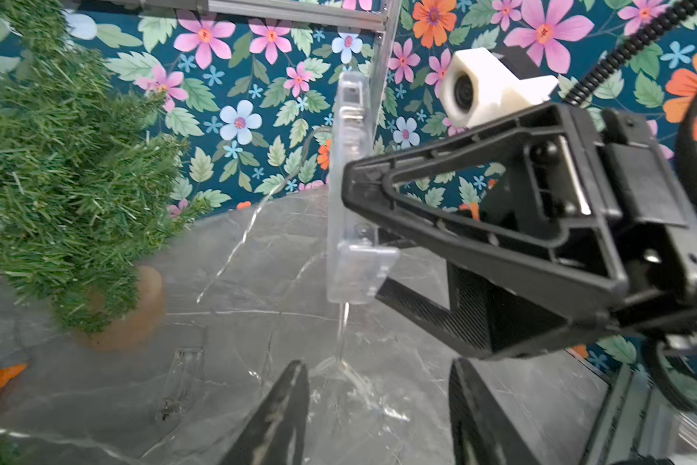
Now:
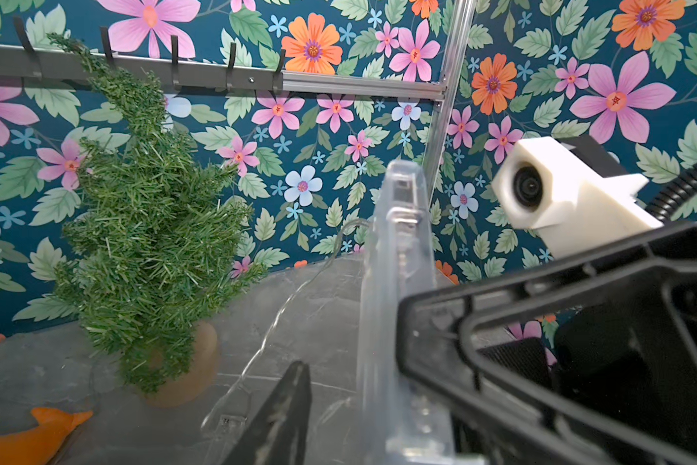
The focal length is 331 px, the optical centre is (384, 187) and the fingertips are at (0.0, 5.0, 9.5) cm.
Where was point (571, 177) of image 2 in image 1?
[497, 83]
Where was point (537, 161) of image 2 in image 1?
[469, 70]
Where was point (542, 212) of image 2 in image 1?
[473, 112]
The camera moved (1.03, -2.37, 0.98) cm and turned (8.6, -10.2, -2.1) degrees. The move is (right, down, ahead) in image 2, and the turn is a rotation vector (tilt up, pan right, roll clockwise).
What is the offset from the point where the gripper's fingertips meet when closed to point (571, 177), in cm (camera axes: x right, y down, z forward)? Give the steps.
In image 1: (497, 83)
Lens distortion: small, but non-square pixels can throw off triangulation
Estimated depth ≈ 14.7 cm
Right of the camera = (x - centre x) * depth / focal length = (571 - 384) * 14.7 / 331 = 8.3 cm
Down from the camera = (y - centre y) * depth / focal length = (177 - 187) * 14.7 / 331 = -0.4 cm
From the fingertips = (right, down, depth) - fingertips = (8.3, -0.4, 14.7) - (0.0, 5.0, 9.5) = (8.3, -5.4, 5.2) cm
Between the fingers? no
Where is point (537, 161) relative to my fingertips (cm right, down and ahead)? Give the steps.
In image 1: (469, 70)
Lens distortion: small, but non-square pixels can throw off triangulation
Estimated depth ≈ 15.2 cm
Right of the camera = (x - centre x) * depth / focal length = (537 - 384) * 15.2 / 331 = 7.0 cm
Down from the camera = (y - centre y) * depth / focal length = (161 - 187) * 15.2 / 331 = -1.2 cm
From the fingertips = (right, down, depth) - fingertips = (7.0, -1.2, 15.2) - (0.0, 5.0, 9.5) = (7.0, -6.2, 5.7) cm
Between the fingers? no
